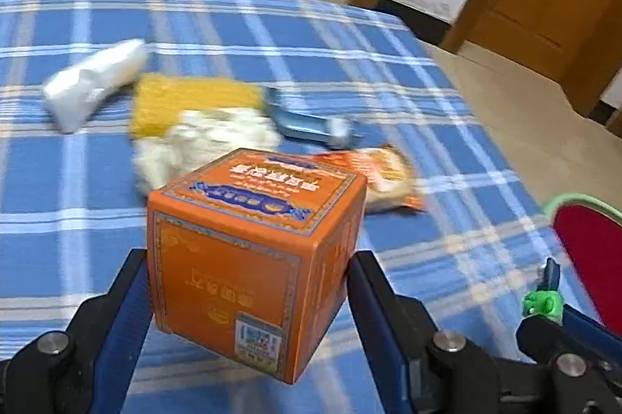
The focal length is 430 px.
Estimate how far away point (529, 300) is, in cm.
16.0
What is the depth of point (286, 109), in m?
0.28
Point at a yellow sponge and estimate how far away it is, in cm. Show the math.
Location: (162, 98)
Opposite edges: (133, 105), (261, 105)
Size in the image = 261 − 133 = 128 px
Physical size ≈ 8.0 cm
Distance = focal length × physical size / size in the image = 430 × 8.0 / 128 = 26.9 cm
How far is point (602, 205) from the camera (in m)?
0.37
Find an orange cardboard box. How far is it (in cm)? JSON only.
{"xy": [252, 240], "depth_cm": 9.3}
